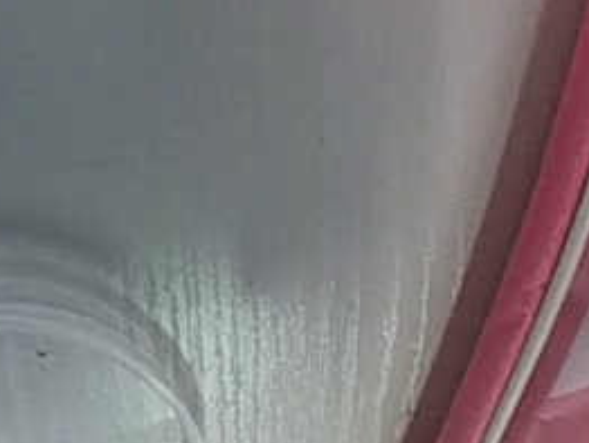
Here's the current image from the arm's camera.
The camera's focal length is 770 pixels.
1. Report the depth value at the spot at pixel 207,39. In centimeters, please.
Somewhere near 10.8 cm.
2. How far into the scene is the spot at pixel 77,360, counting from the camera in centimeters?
I'd say 12.5 cm.
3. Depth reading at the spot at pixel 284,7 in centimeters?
About 10.8 cm.
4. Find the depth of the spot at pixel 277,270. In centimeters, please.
Depth: 12.5 cm.
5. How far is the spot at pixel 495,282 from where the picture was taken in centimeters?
Close to 13.2 cm.
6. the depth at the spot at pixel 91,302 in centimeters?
Roughly 12.1 cm.
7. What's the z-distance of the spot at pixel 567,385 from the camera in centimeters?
12.6 cm, roughly.
